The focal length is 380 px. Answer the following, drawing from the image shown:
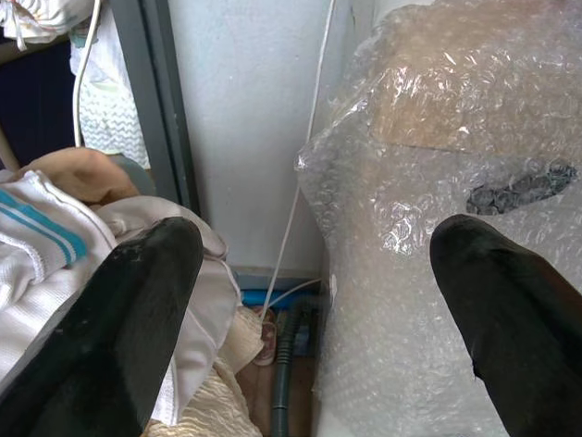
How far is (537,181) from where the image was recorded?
0.198 metres

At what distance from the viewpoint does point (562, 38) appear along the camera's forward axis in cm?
17.5

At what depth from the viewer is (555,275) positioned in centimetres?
6.8

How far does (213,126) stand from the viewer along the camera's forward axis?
842 mm

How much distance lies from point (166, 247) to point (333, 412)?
13.61 inches

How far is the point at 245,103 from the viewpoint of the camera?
811mm

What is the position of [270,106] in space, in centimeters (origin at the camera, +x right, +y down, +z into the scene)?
(-4.3, -24.2, 81.2)

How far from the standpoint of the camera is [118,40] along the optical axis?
2.244 ft

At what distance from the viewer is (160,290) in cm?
7.5

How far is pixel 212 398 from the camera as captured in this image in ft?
0.942

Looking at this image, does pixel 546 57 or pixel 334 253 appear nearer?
pixel 546 57

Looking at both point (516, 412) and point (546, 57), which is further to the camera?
point (546, 57)

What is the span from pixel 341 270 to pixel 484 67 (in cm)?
16.1

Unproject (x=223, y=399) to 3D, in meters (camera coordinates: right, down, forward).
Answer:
(-0.053, 0.143, 0.298)

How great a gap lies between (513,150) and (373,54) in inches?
3.50

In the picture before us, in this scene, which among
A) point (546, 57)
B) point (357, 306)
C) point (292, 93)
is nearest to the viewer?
point (546, 57)

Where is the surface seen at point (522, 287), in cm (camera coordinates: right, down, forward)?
(4.1, 1.2, 6.6)

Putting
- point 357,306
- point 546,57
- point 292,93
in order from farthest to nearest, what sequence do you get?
1. point 292,93
2. point 357,306
3. point 546,57

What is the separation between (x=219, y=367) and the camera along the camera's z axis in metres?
0.321

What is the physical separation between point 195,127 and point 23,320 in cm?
69.5

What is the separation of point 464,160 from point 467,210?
30 millimetres

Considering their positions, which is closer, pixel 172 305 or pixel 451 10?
pixel 172 305

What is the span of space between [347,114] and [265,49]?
1.988ft
